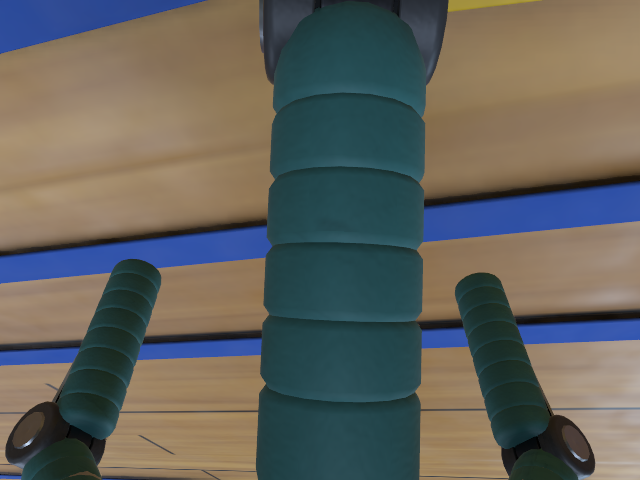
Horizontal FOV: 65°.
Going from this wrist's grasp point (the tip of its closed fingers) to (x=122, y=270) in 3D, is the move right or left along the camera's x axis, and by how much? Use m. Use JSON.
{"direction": "left", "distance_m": 0.053}

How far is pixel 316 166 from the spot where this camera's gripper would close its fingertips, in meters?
0.091

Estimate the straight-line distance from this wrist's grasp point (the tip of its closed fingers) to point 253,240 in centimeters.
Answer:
15.8

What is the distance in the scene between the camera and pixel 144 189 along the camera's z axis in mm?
268

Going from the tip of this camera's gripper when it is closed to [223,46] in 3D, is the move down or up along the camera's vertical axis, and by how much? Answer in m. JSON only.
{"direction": "up", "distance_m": 0.065}

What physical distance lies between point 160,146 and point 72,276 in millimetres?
145

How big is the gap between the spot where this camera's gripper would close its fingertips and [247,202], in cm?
14.3

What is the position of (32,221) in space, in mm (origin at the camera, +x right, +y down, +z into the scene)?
(-171, -11, 300)

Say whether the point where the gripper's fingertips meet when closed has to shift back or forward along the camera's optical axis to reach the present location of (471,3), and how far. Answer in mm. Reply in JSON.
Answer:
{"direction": "forward", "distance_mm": 25}

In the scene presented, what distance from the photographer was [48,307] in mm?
390

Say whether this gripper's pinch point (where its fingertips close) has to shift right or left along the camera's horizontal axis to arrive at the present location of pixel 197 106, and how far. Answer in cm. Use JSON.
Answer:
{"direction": "left", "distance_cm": 5.2}

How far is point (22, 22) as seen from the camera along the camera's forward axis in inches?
7.36

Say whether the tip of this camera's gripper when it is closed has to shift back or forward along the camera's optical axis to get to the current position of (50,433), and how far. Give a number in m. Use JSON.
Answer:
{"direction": "back", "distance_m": 0.024}

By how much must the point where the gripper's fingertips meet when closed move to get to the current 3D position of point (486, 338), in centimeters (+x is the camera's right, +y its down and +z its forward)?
(4.5, 3.6, 0.2)

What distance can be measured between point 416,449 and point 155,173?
240mm

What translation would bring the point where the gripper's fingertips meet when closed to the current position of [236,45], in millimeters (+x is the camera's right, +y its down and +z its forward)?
(-31, -65, 64)

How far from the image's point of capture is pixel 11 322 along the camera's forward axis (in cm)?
41.9

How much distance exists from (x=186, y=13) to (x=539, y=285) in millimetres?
245

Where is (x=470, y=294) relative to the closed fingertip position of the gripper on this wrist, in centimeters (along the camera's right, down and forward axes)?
(4.4, 2.5, 1.3)

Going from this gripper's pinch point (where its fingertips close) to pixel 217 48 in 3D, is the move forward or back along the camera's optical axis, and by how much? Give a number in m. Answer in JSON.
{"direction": "forward", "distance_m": 0.066}
